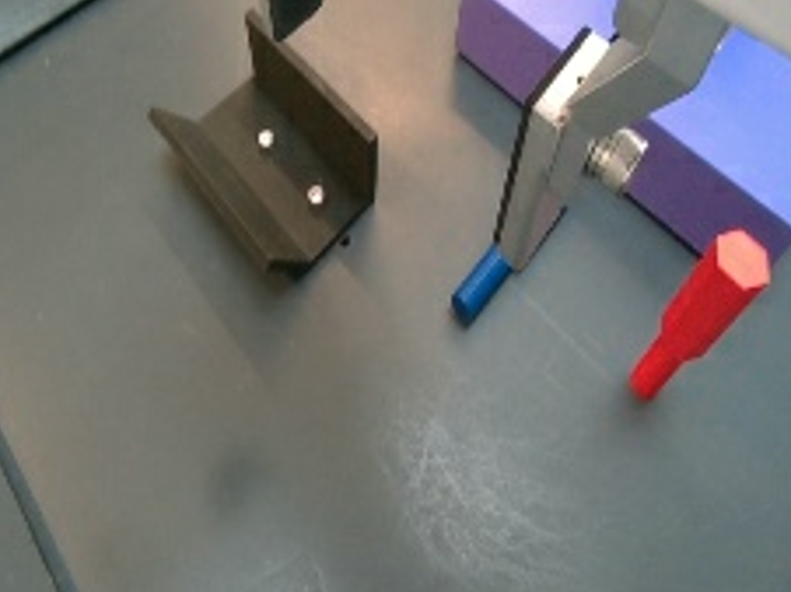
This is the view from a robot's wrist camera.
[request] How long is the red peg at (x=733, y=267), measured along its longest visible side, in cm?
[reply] 9.6 cm
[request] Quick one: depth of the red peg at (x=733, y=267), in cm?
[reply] 22.2 cm
